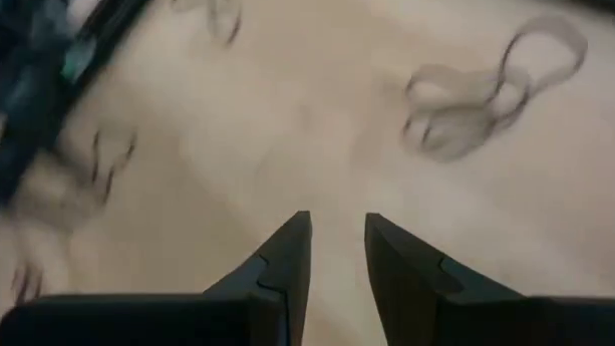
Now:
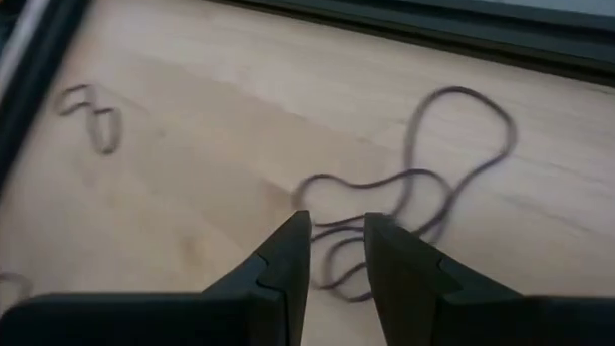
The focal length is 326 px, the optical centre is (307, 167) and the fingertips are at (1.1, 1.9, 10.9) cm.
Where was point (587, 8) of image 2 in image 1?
out of view
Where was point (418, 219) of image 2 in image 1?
[502, 109]
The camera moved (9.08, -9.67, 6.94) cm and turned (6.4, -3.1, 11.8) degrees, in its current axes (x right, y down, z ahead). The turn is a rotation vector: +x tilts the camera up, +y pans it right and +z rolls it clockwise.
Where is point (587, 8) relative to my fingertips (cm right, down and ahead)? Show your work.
In image 1: out of view, so can't triangulate
Depth by eye ≈ 14.8 cm
Right of the camera = (x − centre x) × depth / focal length = (587 − 307) × 14.8 / 326 = 12.7 cm
Down from the camera = (y − centre y) × depth / focal length = (8 − 167) × 14.8 / 326 = -7.2 cm
From the fingertips = (right, down, depth) − fingertips = (12.7, -7.2, 14.8) − (1.1, 1.9, 10.9) = (11.6, -9.1, 3.9) cm
Between the fingers? no
